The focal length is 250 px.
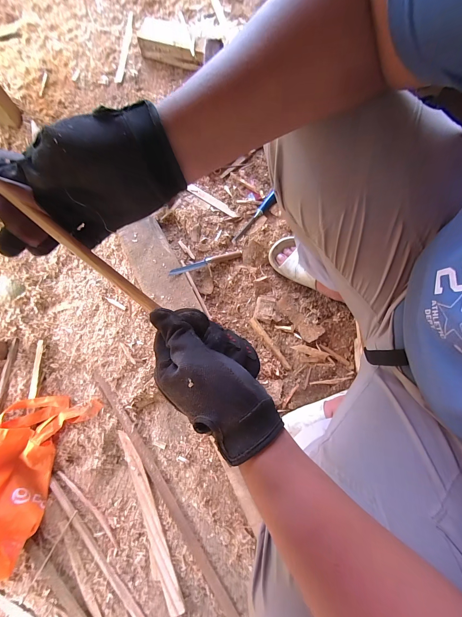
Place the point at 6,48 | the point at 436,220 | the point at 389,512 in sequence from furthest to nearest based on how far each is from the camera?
the point at 6,48 → the point at 436,220 → the point at 389,512

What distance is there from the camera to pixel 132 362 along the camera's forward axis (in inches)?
28.01

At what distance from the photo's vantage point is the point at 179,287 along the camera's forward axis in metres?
0.68

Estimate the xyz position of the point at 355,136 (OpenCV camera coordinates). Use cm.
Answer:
(14.0, -19.3, 29.1)

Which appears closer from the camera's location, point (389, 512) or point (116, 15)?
point (389, 512)

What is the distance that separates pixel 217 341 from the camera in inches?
9.23

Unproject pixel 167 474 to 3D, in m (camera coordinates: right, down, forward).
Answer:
(-0.163, 0.427, 0.640)

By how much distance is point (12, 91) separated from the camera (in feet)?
2.75

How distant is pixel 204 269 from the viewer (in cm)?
72.8

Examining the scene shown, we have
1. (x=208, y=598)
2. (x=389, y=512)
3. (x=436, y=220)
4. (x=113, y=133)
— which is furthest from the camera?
(x=208, y=598)

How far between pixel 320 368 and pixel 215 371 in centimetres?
55.4

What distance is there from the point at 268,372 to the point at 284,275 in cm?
27.9

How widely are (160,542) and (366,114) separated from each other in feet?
2.96

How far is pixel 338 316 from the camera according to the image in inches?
27.24

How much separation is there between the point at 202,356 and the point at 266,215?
2.109 feet

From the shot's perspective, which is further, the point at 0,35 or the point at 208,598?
the point at 0,35

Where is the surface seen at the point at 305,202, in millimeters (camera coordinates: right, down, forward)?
(100, -141, 344)

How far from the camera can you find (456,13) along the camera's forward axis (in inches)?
7.25

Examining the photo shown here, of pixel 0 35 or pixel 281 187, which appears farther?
pixel 0 35

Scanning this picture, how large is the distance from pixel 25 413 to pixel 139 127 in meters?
0.80

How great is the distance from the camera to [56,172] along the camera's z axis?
0.673 feet

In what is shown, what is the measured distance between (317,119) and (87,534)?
95.7 cm

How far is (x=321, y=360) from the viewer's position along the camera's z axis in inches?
26.75
